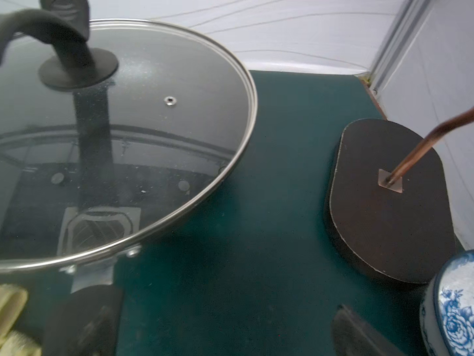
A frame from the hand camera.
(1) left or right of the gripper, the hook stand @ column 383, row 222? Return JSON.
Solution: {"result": "right"}
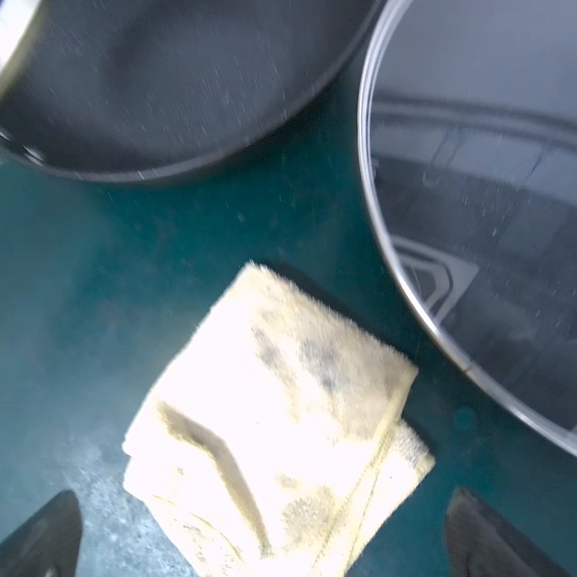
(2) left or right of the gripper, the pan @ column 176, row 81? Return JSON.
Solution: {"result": "left"}
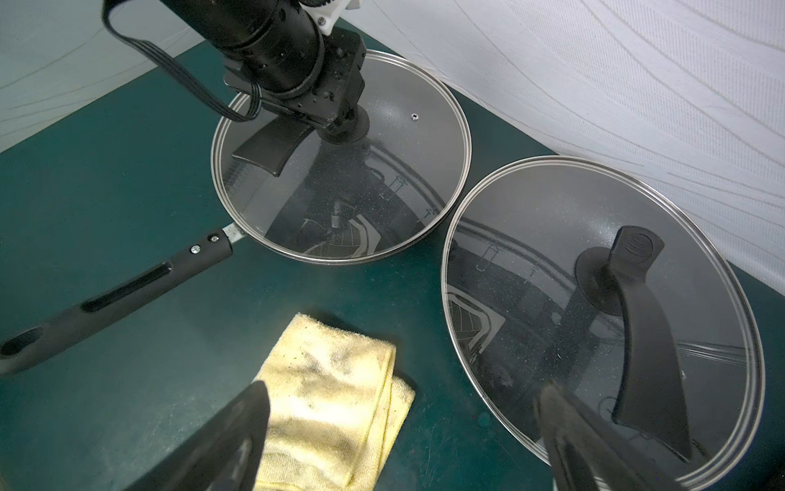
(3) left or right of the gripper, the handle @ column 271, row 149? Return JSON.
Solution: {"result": "left"}
